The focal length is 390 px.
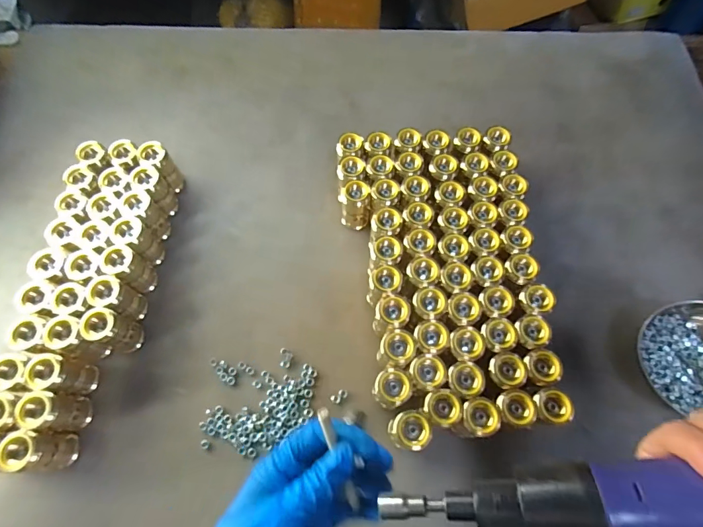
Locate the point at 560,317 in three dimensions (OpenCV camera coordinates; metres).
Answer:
(0.234, 0.061, 0.442)

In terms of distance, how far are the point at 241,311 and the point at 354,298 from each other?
124 mm

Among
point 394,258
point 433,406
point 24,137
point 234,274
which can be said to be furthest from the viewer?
point 24,137

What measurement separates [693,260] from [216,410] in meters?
0.55

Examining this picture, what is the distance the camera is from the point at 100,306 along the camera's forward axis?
37.2 centimetres

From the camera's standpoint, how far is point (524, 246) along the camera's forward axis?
1.320ft

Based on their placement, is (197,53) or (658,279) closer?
(658,279)

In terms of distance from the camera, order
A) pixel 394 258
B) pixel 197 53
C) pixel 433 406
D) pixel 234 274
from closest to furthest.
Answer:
pixel 433 406, pixel 394 258, pixel 234 274, pixel 197 53

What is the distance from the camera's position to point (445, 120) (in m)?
0.53

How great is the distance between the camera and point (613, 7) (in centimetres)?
119.2

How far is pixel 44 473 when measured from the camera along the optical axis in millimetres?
363

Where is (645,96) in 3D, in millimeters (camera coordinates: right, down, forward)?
(397, -226, 533)

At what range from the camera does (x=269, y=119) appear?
530 mm

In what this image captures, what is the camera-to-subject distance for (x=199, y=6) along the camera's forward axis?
157.5 centimetres

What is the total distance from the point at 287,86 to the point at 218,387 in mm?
404

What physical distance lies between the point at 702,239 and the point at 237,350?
53.8cm

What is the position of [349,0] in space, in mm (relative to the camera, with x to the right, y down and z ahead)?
(-6, -698, 1049)

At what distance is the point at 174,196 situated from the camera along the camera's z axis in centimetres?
46.9

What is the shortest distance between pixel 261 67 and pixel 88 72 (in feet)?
0.77

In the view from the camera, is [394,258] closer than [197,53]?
Yes

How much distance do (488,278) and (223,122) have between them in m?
0.39

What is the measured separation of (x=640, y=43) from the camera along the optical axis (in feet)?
1.92

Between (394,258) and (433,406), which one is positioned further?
(394,258)
